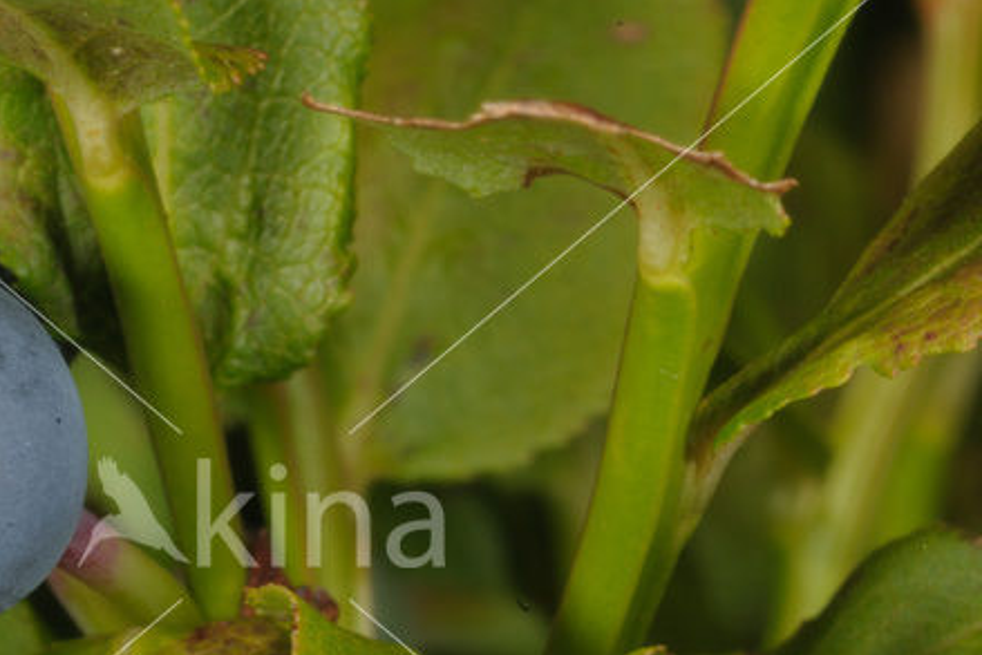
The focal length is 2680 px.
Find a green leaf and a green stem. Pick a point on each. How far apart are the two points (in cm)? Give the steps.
Green leaf: at (591, 159), depth: about 5.2 cm
Green stem: at (157, 336), depth: about 5.6 cm
Difference across the image: about 0.9 cm
Depth difference = 5.6 - 5.2 = 0.4 cm
Distance = sqrt(difference across the image^2 + depth difference^2) = sqrt(0.9^2 + 0.4^2) = 1.0 cm
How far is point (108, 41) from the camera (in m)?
0.051
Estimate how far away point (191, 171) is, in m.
0.060
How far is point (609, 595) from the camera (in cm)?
5.6
